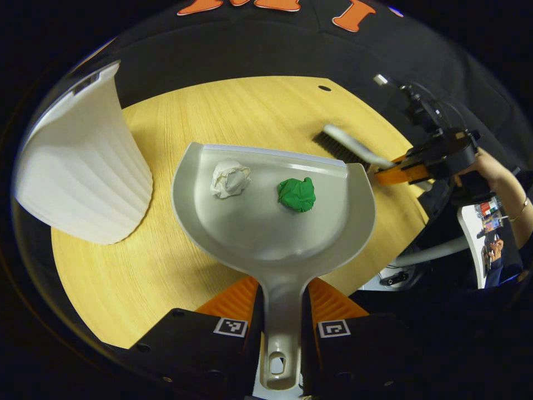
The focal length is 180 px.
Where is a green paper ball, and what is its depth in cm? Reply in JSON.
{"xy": [297, 194], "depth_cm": 17.1}
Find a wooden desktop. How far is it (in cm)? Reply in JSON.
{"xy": [236, 105], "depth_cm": 35.7}
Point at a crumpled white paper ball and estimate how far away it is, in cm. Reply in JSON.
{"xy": [229, 178], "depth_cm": 16.5}
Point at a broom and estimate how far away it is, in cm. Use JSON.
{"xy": [350, 145], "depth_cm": 28.0}
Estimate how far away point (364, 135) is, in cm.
38.0
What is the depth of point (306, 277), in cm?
12.0
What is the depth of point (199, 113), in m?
0.325
